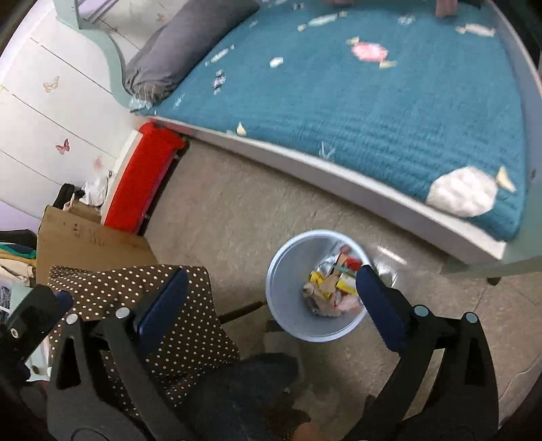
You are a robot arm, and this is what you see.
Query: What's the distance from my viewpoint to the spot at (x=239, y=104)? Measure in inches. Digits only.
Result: 19.1
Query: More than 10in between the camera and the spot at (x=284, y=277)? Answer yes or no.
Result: Yes.
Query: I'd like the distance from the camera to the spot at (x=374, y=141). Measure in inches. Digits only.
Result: 10.4
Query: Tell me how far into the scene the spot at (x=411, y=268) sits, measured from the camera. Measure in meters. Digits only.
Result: 0.529
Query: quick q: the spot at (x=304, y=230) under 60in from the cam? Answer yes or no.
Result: Yes.
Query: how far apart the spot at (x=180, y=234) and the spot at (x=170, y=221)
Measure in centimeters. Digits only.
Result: 16.0
